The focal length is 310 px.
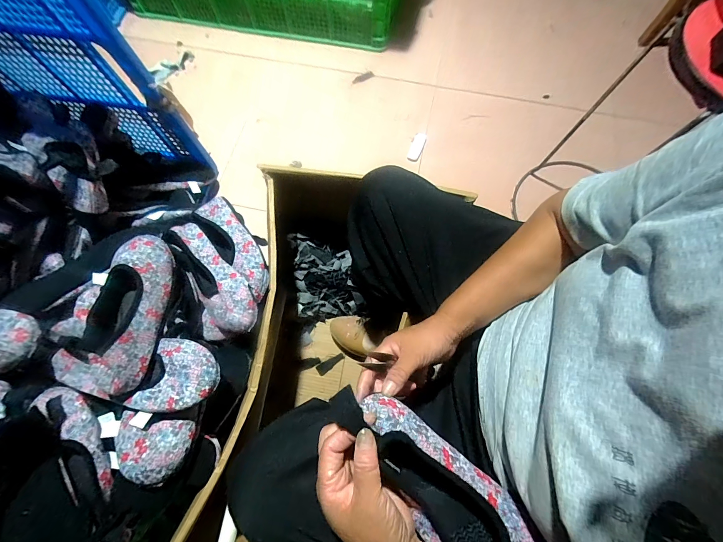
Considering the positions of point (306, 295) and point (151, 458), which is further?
point (306, 295)

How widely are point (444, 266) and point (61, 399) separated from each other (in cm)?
60.5

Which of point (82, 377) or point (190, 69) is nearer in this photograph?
point (82, 377)

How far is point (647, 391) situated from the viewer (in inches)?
8.25

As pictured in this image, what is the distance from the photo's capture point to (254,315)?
1.830 ft

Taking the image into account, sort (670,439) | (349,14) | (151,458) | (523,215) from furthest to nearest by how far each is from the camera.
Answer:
(349,14) > (523,215) > (151,458) > (670,439)

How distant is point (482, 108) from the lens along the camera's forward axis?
41.10 inches

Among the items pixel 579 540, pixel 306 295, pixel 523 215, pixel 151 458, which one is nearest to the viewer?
pixel 579 540

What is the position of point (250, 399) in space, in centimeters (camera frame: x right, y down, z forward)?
(-18.5, 21.5, 52.1)

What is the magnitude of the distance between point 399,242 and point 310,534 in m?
0.38

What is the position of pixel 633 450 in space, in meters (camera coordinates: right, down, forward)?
(0.184, 0.121, 0.211)

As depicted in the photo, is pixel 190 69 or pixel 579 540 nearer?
pixel 579 540

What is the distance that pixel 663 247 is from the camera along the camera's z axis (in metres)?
0.22

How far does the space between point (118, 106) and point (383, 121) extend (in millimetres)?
836

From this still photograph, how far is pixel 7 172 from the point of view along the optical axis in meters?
0.56

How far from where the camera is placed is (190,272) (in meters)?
0.58

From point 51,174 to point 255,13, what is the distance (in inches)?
41.11

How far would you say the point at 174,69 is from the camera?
118.7 cm

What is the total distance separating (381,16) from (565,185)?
2.931ft

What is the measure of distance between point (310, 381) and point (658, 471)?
677 mm

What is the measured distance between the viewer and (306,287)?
31.38 inches

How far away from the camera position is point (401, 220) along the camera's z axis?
49.4 centimetres

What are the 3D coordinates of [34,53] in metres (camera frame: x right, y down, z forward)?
(-0.719, -0.480, 0.687)
